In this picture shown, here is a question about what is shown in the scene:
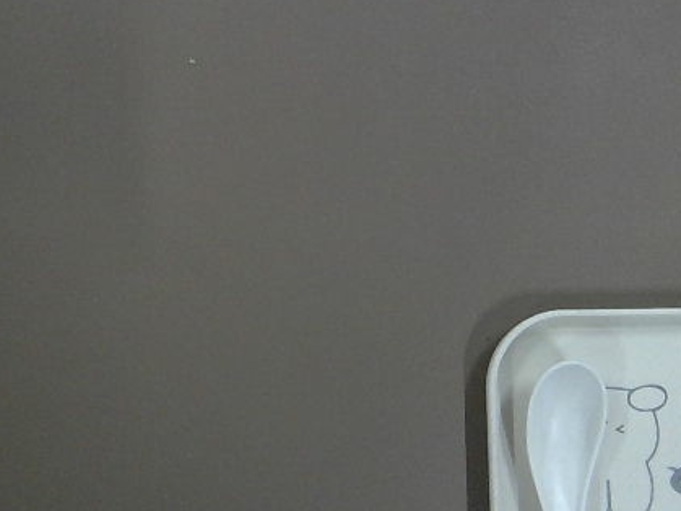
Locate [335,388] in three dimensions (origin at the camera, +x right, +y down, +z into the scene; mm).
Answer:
(-2, 59, 338)

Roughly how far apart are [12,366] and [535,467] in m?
0.230

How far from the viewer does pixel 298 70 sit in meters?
0.344

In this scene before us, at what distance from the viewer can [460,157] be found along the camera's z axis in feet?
1.155

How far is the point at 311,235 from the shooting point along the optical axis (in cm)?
34.1

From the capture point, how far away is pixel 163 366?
32.9 cm

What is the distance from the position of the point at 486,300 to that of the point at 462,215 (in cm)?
4.0

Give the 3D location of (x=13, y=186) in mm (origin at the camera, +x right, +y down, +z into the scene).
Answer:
(-142, -30, 325)

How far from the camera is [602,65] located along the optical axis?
364 mm

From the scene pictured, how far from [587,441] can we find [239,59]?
23.0 cm

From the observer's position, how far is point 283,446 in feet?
1.095

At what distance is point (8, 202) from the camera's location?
0.324m

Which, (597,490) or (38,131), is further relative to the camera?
(597,490)

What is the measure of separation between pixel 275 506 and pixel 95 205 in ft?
0.504

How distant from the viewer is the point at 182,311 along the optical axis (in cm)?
33.1

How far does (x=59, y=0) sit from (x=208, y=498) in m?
0.229

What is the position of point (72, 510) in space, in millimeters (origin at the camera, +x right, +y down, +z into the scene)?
(-114, 108, 320)

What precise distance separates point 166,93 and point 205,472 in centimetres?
16.8

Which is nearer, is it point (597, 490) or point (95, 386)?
point (95, 386)

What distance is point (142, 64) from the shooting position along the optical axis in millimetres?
335
